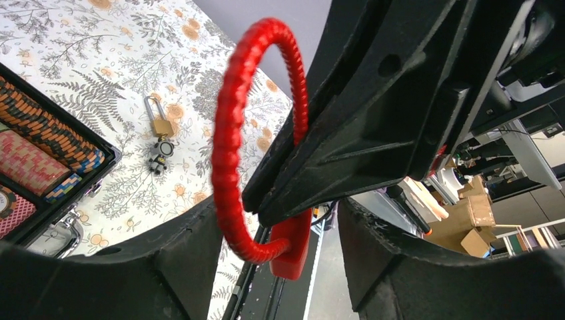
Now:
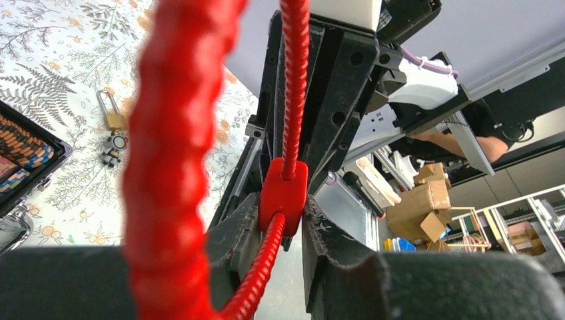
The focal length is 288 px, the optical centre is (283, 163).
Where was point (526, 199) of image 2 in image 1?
out of view
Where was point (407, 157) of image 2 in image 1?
[451, 169]
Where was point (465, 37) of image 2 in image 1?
hidden
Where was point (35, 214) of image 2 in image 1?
[85, 221]
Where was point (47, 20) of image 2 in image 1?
[101, 29]
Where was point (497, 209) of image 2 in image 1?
[548, 227]
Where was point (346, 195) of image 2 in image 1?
[390, 208]
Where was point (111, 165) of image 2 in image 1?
[157, 172]
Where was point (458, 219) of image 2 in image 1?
[502, 238]
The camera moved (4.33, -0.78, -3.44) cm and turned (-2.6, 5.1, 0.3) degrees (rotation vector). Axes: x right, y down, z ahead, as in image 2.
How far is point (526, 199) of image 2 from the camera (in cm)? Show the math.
Same point in image 1: out of view, so can't triangulate
Estimated depth: about 354.7 cm
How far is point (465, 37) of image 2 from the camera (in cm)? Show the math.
Same point in image 1: hidden, so can't triangulate
Estimated depth: about 67.5 cm
